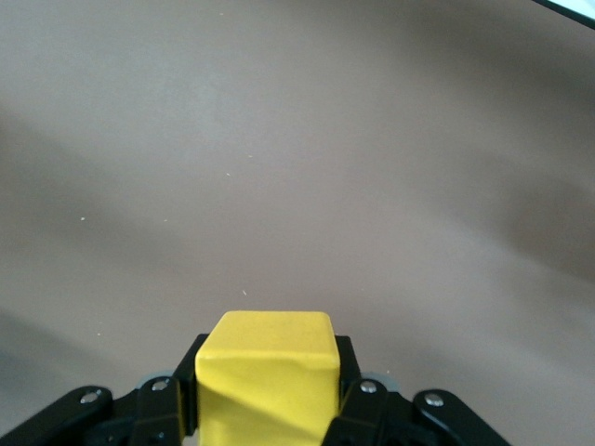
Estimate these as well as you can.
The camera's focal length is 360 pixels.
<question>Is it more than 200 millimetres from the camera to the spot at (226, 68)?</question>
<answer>yep</answer>
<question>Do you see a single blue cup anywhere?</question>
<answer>nope</answer>
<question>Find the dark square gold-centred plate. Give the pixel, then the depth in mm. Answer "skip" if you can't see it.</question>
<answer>skip</answer>
